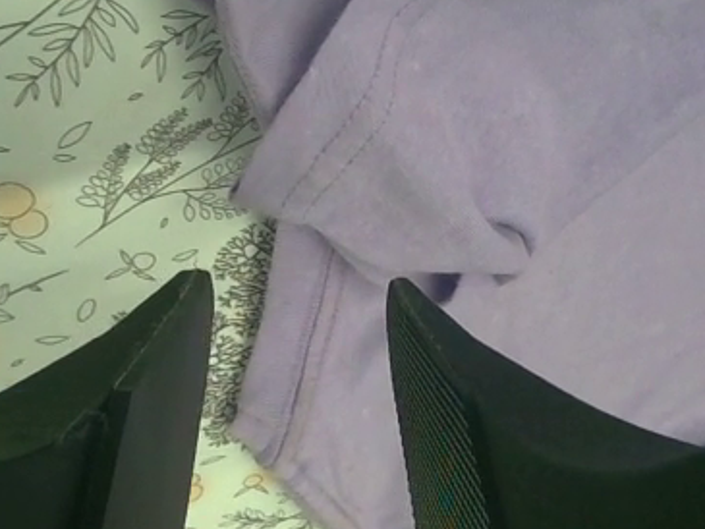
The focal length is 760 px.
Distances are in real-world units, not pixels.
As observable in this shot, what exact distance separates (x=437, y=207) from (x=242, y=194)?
43mm

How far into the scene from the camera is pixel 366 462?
0.896ft

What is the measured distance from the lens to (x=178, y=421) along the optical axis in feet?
0.376

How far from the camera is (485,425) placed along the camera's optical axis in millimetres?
79

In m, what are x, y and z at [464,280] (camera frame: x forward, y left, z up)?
(0.239, -0.034, -0.005)

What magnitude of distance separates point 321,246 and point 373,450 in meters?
0.095

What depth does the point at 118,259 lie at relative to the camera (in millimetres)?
189

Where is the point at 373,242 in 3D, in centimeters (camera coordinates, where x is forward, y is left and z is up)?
(17.9, -0.5, 0.5)

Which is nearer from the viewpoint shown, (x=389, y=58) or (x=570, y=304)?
(x=389, y=58)

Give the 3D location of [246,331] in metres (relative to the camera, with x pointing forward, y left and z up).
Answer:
(0.221, 0.031, -0.019)

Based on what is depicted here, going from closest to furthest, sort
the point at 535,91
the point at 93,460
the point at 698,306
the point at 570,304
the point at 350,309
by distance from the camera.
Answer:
the point at 93,460 < the point at 535,91 < the point at 350,309 < the point at 570,304 < the point at 698,306

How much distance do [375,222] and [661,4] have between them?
92 millimetres

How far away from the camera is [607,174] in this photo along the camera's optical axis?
211 mm

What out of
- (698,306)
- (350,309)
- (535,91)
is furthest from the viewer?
(698,306)

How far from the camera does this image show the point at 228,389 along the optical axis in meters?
0.230

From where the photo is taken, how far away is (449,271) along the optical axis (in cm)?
18.7

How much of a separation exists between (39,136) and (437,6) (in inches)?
3.64

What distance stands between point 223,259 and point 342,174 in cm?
5.4

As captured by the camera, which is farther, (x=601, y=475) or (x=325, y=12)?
(x=325, y=12)

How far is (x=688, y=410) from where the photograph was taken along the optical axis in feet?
1.100

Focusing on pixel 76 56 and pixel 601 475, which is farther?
pixel 76 56

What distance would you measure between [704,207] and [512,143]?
11.1cm

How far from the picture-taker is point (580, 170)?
20.7 cm
